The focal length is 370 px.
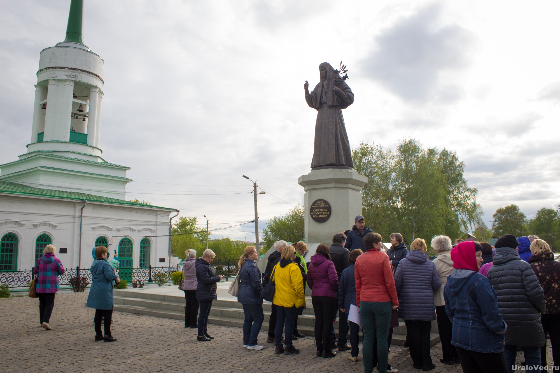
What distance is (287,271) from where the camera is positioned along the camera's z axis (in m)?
6.20

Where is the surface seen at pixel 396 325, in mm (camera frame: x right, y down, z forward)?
(1630, 1959, 5172)

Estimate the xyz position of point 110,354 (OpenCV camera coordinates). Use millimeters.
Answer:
(-3032, 3010, 6574)

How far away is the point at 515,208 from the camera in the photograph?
6894 centimetres

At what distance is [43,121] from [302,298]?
32992 millimetres

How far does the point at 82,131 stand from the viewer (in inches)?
1275

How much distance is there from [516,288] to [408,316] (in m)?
1.51

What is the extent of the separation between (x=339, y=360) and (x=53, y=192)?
88.5 ft

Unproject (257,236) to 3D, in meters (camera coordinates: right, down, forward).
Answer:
(-1.87, 4.07, 30.20)

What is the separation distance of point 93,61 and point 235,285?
30.8 meters

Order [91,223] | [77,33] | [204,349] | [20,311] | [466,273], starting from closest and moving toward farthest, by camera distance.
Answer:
[466,273] → [204,349] → [20,311] → [91,223] → [77,33]

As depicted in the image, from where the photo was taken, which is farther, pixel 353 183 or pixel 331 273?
pixel 353 183

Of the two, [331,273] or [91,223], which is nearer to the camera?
[331,273]

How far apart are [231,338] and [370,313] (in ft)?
12.2

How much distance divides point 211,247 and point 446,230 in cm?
3995

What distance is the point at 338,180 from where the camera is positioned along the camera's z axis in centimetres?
1007

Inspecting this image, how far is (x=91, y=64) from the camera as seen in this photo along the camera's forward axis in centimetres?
3077

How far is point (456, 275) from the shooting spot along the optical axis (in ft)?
12.3

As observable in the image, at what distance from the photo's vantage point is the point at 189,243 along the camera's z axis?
210ft

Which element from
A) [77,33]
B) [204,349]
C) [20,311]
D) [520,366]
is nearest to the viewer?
[520,366]

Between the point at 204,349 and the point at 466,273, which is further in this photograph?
the point at 204,349

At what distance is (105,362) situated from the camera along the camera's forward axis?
6133mm

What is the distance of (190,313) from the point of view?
888 cm
